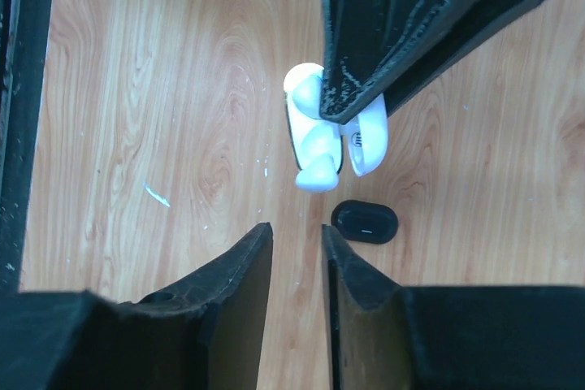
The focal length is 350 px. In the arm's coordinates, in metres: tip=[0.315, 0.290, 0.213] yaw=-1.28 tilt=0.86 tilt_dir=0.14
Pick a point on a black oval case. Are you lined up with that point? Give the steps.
Black oval case: pixel (366, 221)
Going straight down, the gripper lands at: (271, 206)
Offset right in the picture ≈ 0.090 m
Offset up in the picture ≈ -0.014 m
Picture right, in the arm's axes = (cos(yaw), sin(yaw)) = (cos(-1.28), sin(-1.28)) = (0.287, -0.958)
Picture up, in the arm's axes = (-sin(yaw), cos(yaw)) = (0.958, 0.287)
Move = offset right · picture right + offset up · picture up = 0.090 · (0.287, -0.958) + (-0.014) · (0.958, 0.287) = (0.012, -0.090) m
Target = tip + move = (0.315, 0.290) + (0.012, -0.090) = (0.327, 0.200) m
Length of the move = √(0.012² + (-0.090)²) = 0.091 m
Lined up (within 0.02 m)? 0.091 ≥ 0.02, so no
